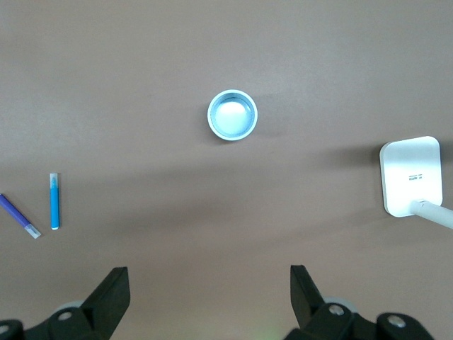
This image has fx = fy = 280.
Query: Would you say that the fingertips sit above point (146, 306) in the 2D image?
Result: Yes.
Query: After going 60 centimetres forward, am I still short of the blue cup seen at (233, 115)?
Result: No.
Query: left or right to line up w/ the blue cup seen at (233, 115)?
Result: I'd say right.
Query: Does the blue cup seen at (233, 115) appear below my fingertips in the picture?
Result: No.
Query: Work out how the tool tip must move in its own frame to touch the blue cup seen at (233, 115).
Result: You'd move 2.5 centimetres to the right, 12.6 centimetres up and 42.3 centimetres forward.
